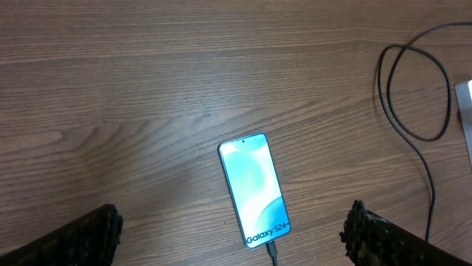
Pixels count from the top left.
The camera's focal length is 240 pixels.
For alignment with the phone at column 245, row 152, what lateral step should the arm take, in centimetres? -> 1.3 centimeters to the right
How far does the hand need to go straight ahead to be even with the phone at column 245, row 152, in centimetres? -> 23.3 centimeters
